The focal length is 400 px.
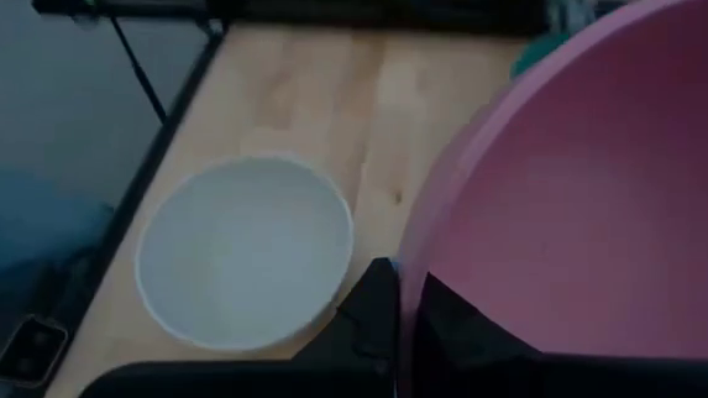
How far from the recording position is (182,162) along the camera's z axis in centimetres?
40.8

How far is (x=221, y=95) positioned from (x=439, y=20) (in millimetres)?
276

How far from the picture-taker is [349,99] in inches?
17.43

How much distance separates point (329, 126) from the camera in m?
0.423

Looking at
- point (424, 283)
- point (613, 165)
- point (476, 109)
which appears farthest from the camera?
point (476, 109)

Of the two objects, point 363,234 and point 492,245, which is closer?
point 492,245

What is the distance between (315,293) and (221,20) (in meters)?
0.409

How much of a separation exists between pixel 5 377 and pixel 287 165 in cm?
23.8

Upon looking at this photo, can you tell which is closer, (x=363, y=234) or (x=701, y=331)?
(x=701, y=331)

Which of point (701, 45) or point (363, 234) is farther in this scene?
point (363, 234)

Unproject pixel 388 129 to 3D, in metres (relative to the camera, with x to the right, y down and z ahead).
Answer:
(0.036, -0.072, 0.417)

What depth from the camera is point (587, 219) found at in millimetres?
134

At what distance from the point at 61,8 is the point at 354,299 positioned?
694mm

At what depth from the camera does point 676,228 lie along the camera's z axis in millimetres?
137

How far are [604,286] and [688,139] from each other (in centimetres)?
5.4

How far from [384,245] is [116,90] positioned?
1.244 feet

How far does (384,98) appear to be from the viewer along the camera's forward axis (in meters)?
0.441

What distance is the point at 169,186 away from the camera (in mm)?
393

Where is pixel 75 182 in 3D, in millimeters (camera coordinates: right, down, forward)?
(-286, -17, 407)

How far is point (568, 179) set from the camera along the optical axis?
0.129 m

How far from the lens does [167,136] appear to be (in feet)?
1.407

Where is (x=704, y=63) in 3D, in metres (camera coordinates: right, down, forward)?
(0.098, -0.038, 0.112)

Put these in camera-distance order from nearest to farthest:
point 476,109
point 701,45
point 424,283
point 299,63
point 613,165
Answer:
1. point 424,283
2. point 701,45
3. point 613,165
4. point 476,109
5. point 299,63
